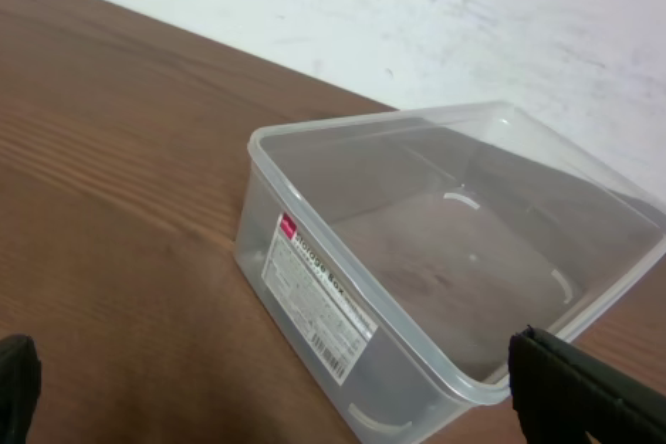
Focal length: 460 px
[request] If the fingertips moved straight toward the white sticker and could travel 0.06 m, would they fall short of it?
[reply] yes
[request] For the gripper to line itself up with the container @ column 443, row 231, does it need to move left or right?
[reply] right
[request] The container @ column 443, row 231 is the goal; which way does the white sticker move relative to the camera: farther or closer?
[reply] farther
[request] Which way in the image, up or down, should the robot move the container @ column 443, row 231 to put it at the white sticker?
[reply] down
